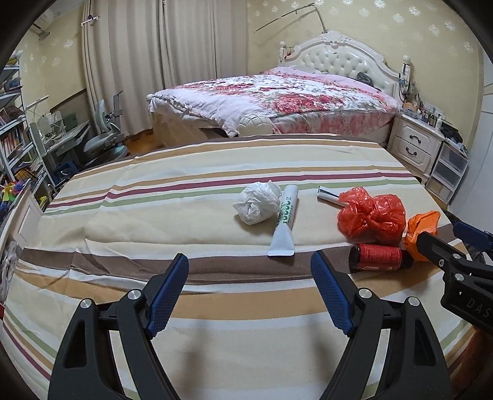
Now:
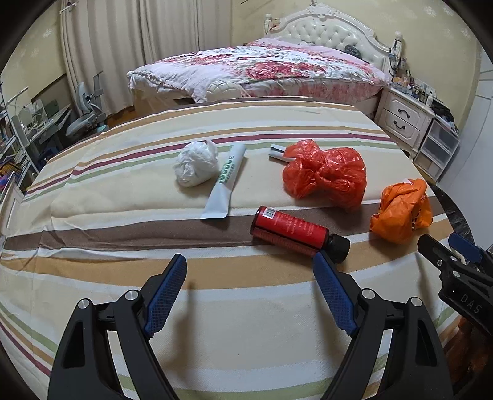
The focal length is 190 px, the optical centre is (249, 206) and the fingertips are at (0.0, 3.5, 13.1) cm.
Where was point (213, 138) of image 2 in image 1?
[262, 176]
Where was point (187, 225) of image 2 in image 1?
[256, 261]
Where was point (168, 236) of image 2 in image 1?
[236, 271]
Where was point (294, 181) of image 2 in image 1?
[350, 223]
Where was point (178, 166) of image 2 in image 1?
[242, 204]
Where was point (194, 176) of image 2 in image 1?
[259, 215]
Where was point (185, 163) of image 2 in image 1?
[250, 203]
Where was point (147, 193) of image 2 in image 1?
[206, 228]
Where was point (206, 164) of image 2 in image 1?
[272, 205]
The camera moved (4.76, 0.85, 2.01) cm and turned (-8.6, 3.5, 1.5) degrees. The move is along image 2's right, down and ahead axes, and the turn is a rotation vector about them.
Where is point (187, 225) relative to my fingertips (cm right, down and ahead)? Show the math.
Same point in image 1: (256, 261)
Lens distortion: small
With the camera's turn undone = (256, 261) rotated by (8.6, -3.5, -1.5) degrees = (245, 231)
Disparity in x = 245 − 187 = 58 px
Pixels from centre = 245 − 249 = -4 px
Depth = (focal length × move right − pixels from centre × move ahead) ÷ disparity = (190 × 4.76 − (-4) × 2.01) ÷ 58 = (904.4 − (-8.04)) ÷ 58 = 912.44 ÷ 58 = 15.7 cm
Right of the camera ≈ -5.3 cm
Down from the camera ≈ 1.6 cm
Offset = (right, down, depth) − fingertips = (-5.3, 1.6, 15.7) − (0.0, 3.5, 13.1) = (-5.3, -1.9, 2.6) cm
Between the fingers? no
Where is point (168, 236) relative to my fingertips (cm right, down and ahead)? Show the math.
Same point in image 1: (236, 271)
Lens distortion: too large to triangulate
Depth by eye ≈ 14.5 cm
Right of the camera ≈ -6.7 cm
Down from the camera ≈ 2.4 cm
Offset = (right, down, depth) − fingertips = (-6.7, 2.4, 14.5) − (0.0, 3.5, 13.1) = (-6.7, -1.1, 1.4) cm
Between the fingers? no
